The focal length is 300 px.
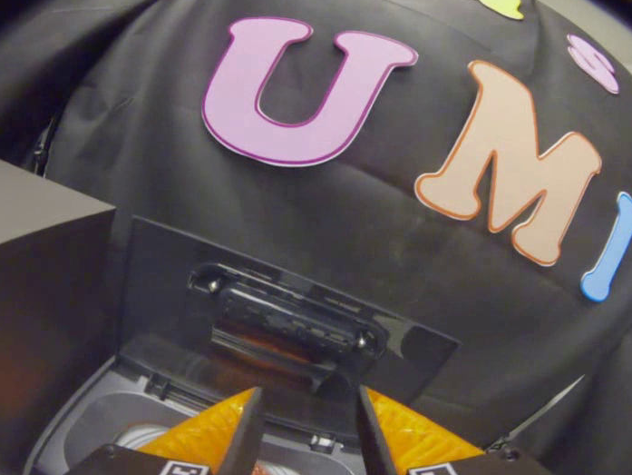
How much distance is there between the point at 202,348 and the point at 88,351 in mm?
161

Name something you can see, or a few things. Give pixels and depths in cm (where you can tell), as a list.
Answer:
- grey top-loading washing machine [93, 423]
- black cloth wall [552, 337]: 43.9 cm

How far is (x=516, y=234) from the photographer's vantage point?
1.285ft

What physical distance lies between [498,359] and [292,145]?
0.582 meters

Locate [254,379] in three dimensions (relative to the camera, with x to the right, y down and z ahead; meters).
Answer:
(-0.072, 0.183, 0.298)

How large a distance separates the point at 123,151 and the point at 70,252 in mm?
355

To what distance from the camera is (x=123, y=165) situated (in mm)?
467

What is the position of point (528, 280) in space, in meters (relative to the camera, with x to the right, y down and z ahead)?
(0.367, 0.070, 0.415)

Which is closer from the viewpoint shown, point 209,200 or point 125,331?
point 125,331

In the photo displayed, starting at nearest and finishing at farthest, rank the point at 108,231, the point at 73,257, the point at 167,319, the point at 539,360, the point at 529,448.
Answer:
1. the point at 73,257
2. the point at 108,231
3. the point at 167,319
4. the point at 539,360
5. the point at 529,448

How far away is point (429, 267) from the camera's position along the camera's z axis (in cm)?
43.2

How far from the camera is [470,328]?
45.2 centimetres

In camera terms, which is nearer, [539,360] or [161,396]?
[161,396]

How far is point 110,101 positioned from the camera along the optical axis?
1.321ft

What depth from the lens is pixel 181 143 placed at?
453mm

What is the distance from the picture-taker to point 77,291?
0.745ft

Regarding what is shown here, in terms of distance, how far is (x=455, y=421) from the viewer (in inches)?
20.32

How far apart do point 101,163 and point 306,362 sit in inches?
21.52
